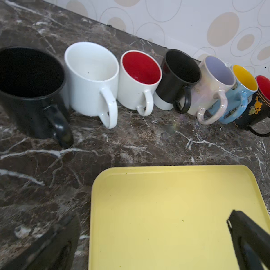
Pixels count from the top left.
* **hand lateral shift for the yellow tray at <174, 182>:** 1.6 in right
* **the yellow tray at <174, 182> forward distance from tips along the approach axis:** 6.6 in
